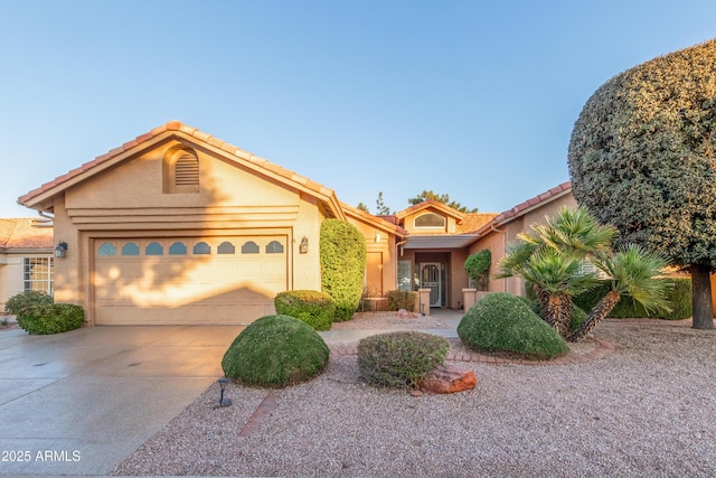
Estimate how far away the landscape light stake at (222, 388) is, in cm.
439.1
